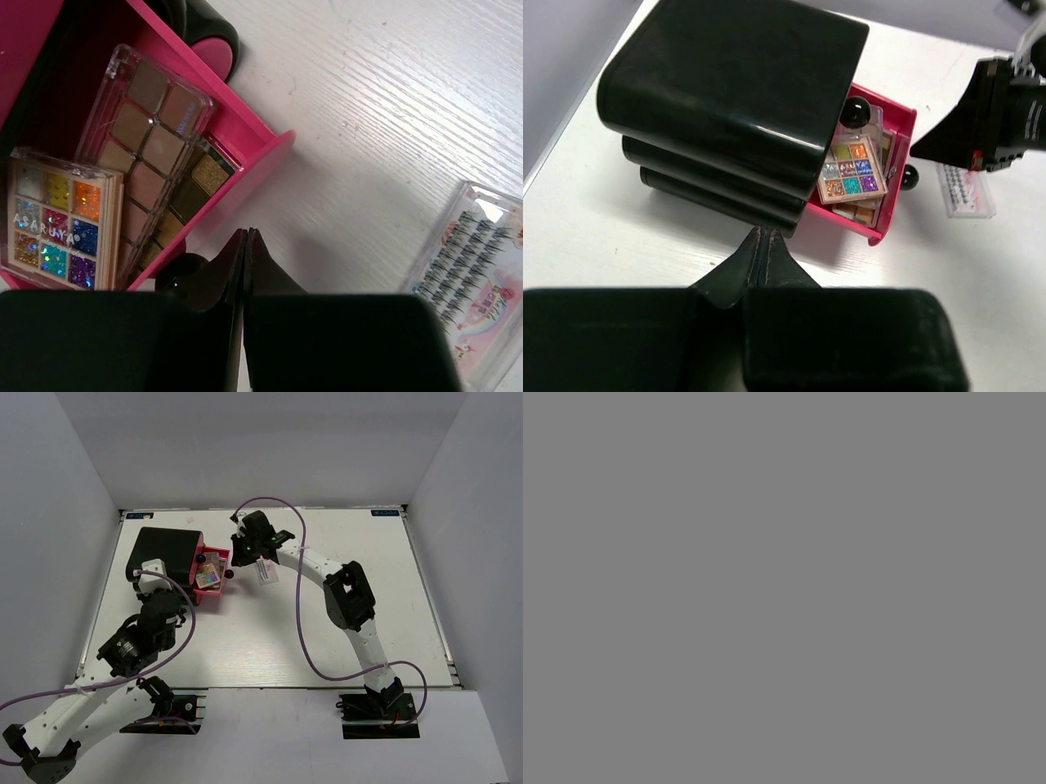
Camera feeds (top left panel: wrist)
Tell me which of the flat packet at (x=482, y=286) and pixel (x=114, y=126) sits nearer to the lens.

Pixel (x=114, y=126)

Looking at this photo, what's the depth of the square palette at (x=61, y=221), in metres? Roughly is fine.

0.16 m

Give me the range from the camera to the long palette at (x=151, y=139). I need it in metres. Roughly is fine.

0.15 m

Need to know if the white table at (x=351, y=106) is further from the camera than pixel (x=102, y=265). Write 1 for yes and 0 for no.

1

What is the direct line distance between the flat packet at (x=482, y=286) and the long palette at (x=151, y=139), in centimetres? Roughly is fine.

20 cm

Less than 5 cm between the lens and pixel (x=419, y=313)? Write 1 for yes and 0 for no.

1

